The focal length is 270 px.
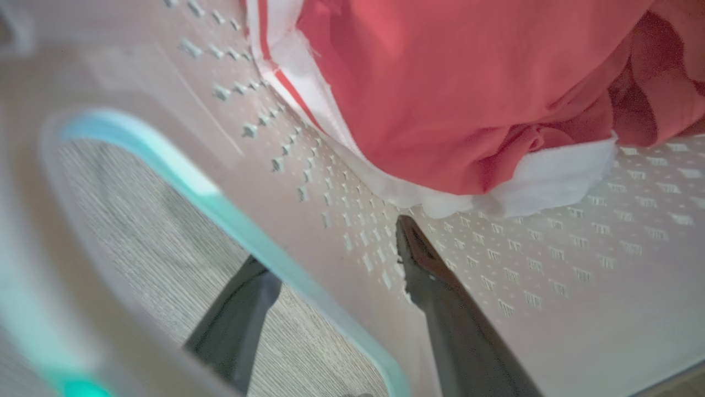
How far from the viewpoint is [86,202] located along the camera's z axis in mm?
195

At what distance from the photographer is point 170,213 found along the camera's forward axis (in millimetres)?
206

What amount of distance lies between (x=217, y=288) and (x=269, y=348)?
8.9cm

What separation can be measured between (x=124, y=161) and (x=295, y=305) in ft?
0.60

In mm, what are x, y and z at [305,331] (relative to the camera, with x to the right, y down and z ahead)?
(-47, 141, 269)

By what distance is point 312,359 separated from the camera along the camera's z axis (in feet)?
0.94

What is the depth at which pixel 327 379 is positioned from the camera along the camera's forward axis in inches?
11.86

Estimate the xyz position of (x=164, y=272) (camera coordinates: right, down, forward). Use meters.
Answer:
(-0.160, 0.069, 0.225)

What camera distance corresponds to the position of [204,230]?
215mm

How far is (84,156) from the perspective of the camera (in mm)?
183

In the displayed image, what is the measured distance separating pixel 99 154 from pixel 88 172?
18mm

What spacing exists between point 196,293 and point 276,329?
0.270 ft

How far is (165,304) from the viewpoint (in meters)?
0.24

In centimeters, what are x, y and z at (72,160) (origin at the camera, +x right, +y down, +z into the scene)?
(-19.9, -2.2, 18.3)

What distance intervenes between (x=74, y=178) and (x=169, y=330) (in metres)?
0.16

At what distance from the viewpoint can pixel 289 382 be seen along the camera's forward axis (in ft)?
0.97

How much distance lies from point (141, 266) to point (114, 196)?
2.51 inches

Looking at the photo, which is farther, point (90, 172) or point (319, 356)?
point (319, 356)

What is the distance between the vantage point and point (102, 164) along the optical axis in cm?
18.6
